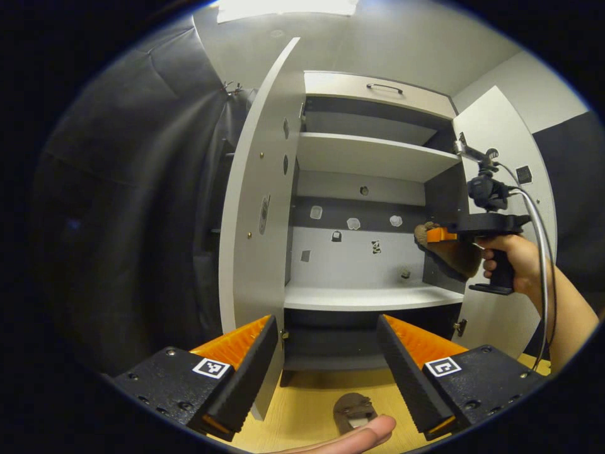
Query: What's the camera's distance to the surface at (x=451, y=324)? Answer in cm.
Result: 36.3 cm
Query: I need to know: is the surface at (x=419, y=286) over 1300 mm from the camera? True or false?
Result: false
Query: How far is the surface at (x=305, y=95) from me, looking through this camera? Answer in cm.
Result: 45.5 cm
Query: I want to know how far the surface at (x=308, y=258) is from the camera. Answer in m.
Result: 0.662 m
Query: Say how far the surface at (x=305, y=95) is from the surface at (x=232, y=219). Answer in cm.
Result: 51.0 cm
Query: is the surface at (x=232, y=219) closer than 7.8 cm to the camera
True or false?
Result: false
